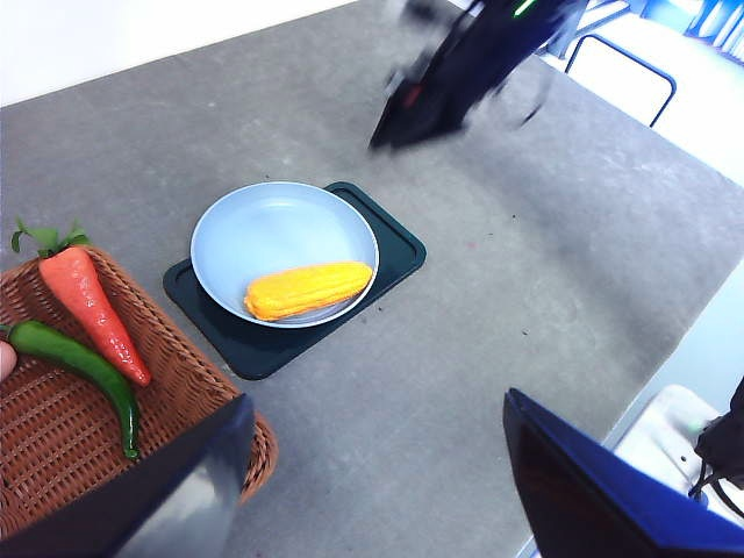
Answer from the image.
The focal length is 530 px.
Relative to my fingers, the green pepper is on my left.
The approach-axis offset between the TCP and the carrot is 325 millimeters.
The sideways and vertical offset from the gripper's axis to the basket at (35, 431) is 290 millimeters left and 204 millimeters down.
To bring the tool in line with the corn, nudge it left.
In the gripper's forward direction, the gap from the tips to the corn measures 401 millimeters.
